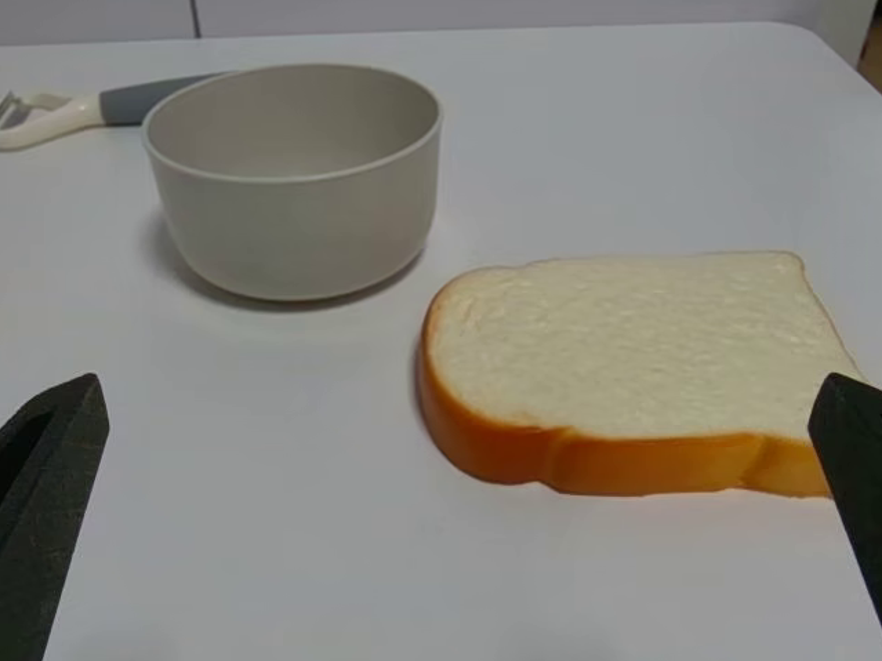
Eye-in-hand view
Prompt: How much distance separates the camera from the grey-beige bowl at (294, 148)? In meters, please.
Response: approximately 0.400 meters

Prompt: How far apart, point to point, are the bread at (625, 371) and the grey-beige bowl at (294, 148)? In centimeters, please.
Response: approximately 20.3 centimeters

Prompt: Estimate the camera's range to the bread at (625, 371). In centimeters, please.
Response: approximately 27.2 centimeters

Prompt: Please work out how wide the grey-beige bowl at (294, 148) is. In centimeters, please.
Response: approximately 10.1 centimeters

